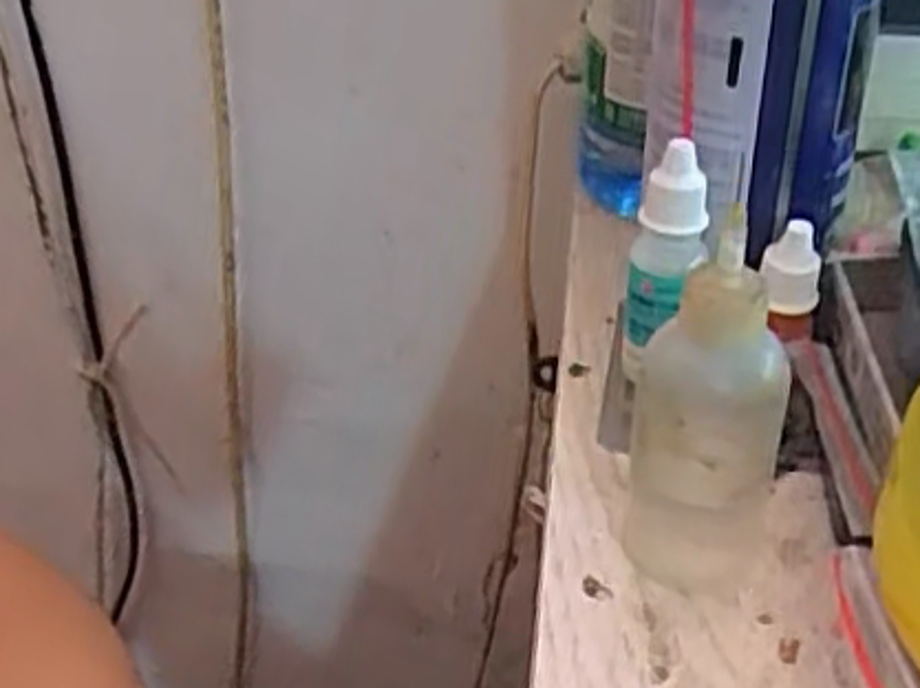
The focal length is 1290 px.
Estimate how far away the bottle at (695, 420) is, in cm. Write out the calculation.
Edges: (738, 203), (668, 588)
Physical span ~ 9.3 cm
Apparent span = sqrt((738 - 668)**2 + (588 - 203)**2) = 391 px
Distance from the camera = focal length * physical span / apparent span = 1290 * 9.3 / 391 = 30.7 cm
